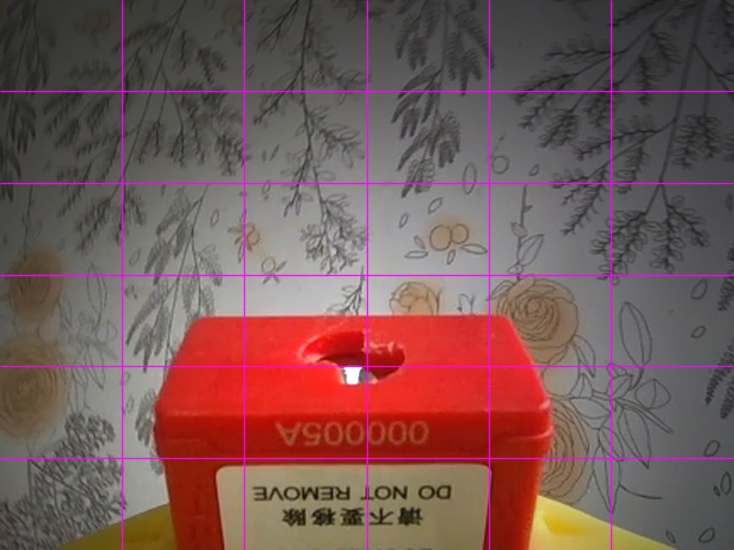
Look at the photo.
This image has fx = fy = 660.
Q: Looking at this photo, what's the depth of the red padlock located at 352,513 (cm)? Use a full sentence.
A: The range from the camera to the red padlock located at 352,513 is 6.4 cm.
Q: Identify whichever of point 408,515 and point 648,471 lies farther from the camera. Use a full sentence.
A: Given point 408,515 and point 648,471, the farther one from the lens is point 648,471.
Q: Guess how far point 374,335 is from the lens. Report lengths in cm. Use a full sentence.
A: From the lens, point 374,335 is about 7.2 cm away.
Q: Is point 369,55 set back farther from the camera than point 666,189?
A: Yes
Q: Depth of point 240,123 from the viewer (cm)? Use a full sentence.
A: The camera is separated from point 240,123 by 26.1 cm.
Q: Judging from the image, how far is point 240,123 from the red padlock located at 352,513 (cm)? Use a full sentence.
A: The red padlock located at 352,513 lies at a distance from point 240,123 of about 21.9 cm.
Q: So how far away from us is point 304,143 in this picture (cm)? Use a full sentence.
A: Point 304,143 is at a depth of 25.2 cm.
